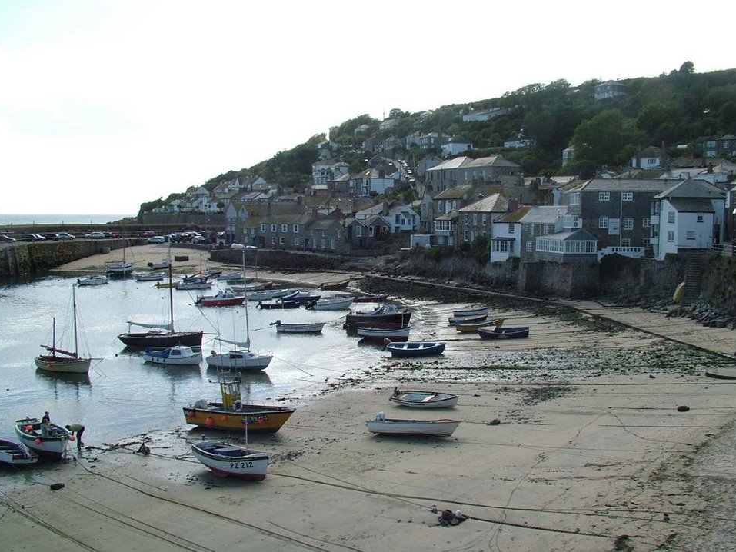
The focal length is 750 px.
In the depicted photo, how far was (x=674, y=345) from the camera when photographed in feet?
119

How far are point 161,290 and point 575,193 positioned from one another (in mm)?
41940

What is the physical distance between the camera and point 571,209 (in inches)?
2201

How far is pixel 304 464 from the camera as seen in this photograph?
2371 cm

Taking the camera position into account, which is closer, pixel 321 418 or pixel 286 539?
pixel 286 539

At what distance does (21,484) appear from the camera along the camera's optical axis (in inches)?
941

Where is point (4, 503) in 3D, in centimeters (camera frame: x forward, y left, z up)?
(2218, 1072, -674)

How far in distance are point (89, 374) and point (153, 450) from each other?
15.4 meters

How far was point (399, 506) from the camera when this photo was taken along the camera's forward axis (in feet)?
64.0

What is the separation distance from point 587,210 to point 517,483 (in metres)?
37.4

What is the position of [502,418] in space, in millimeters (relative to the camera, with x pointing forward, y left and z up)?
(26726, -4829, -5119)

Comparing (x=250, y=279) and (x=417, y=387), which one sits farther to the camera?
(x=250, y=279)

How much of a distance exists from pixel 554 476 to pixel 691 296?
94.9ft

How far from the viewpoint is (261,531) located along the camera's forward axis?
18.7m

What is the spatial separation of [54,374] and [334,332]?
1801 centimetres

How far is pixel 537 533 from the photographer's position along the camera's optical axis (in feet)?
56.3

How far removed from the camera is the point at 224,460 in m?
22.6

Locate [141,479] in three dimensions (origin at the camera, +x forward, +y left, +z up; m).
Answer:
(23.32, 7.06, -6.33)

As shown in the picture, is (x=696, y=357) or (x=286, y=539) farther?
(x=696, y=357)

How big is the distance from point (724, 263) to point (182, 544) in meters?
35.9

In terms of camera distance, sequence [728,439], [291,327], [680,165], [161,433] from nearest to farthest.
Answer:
[728,439], [161,433], [291,327], [680,165]

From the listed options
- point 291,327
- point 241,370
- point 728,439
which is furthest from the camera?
point 291,327

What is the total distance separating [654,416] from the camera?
83.1ft
